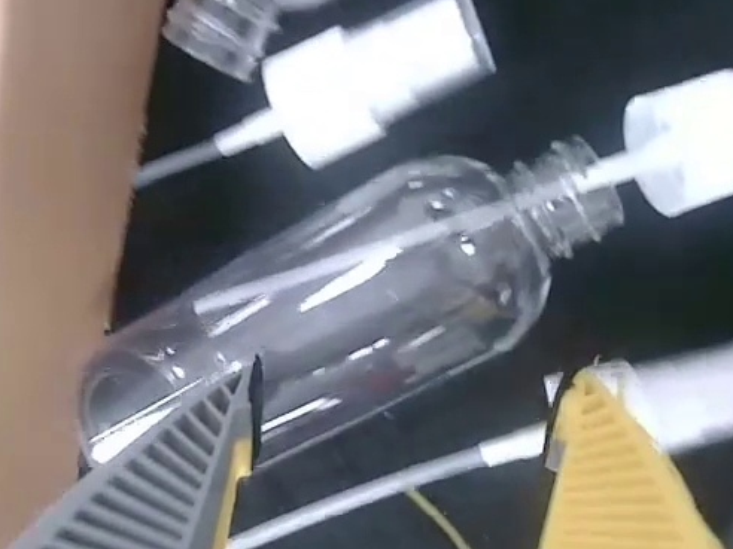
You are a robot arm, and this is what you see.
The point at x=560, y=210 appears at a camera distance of 14.7 cm.
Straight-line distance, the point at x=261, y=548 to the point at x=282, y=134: 10.9 cm.
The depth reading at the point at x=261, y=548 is 18.0 cm.
